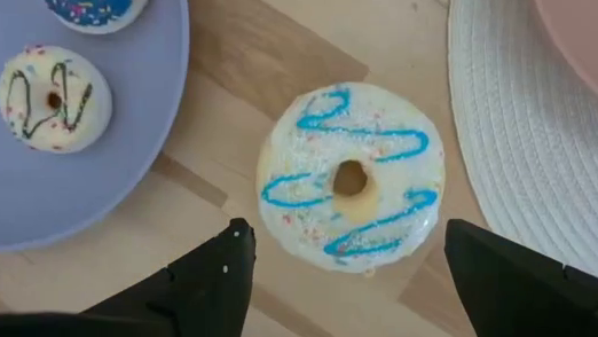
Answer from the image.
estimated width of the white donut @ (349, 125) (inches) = 3.1
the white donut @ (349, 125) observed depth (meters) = 0.151
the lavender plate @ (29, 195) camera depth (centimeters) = 18.3
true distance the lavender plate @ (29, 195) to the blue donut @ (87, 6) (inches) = 3.8
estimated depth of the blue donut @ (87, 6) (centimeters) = 16.2
